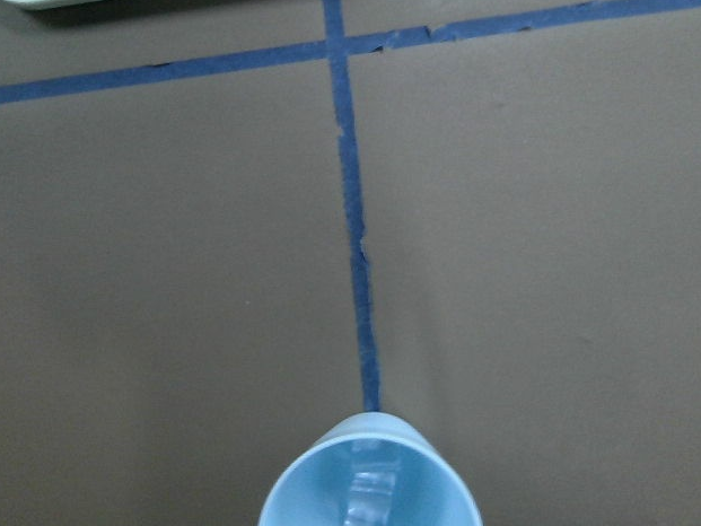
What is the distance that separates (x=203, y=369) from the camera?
0.876 feet

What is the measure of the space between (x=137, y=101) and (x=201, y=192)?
61mm

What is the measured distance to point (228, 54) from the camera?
10.87 inches

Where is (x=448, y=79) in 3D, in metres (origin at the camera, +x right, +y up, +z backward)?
(0.051, 0.094, -0.268)

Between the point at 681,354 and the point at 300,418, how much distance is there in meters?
0.189

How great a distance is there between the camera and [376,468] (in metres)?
0.255

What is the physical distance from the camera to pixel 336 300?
26.5 centimetres

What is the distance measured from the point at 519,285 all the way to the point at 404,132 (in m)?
0.097

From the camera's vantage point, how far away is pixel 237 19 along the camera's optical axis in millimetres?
277

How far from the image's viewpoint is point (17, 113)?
28.1 centimetres

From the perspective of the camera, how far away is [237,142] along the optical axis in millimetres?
273

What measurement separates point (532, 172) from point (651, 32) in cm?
9.5

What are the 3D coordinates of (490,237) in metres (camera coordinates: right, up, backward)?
(0.070, 0.013, -0.262)

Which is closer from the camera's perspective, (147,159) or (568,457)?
(568,457)

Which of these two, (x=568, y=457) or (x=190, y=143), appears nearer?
(x=568, y=457)

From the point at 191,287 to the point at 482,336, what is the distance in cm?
15.0

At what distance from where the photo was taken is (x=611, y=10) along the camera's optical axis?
266 mm

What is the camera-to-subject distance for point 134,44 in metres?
0.279

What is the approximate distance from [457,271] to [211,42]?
6.96 inches

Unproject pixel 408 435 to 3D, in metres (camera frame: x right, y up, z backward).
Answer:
(0.022, -0.066, -0.199)
